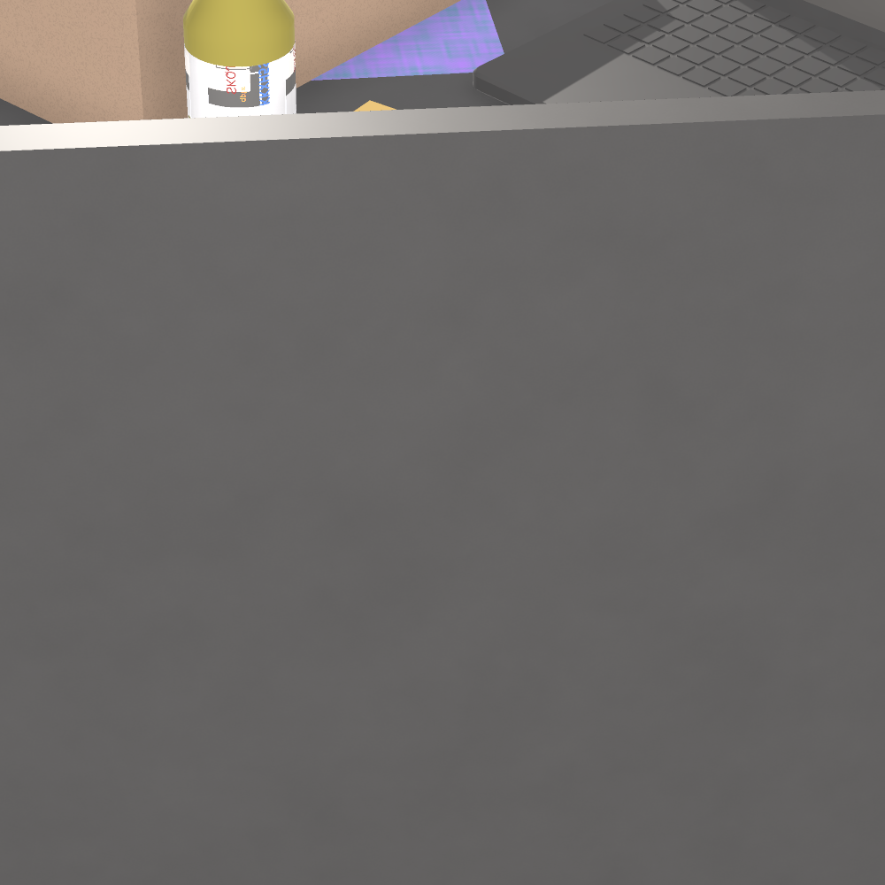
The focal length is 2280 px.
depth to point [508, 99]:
1.3 m.
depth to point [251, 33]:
1.2 m.
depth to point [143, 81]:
1.2 m.
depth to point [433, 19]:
1.4 m.
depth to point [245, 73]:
1.2 m.
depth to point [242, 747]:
1.1 m.
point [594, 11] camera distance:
1.4 m.
